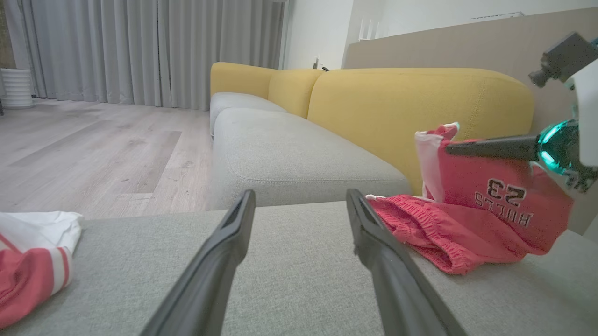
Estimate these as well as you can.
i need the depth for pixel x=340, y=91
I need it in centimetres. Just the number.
120.1

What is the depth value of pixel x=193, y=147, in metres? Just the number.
1.685

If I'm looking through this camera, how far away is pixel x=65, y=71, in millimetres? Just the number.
2530

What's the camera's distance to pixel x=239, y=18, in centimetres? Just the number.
296.4

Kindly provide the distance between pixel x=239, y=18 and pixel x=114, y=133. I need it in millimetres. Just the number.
2258

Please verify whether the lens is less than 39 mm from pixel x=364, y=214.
Nope

